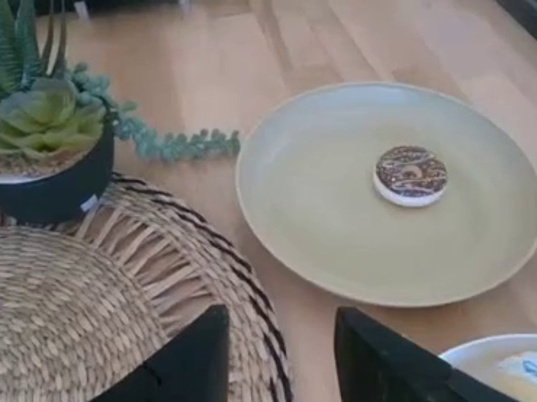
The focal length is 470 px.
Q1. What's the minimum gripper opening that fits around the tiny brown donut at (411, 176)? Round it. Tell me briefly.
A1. Probably around 0.05 metres.

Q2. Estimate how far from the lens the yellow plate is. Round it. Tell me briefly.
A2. Looks like 0.30 metres.

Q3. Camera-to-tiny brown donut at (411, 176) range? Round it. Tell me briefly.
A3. Estimated at 0.32 metres.

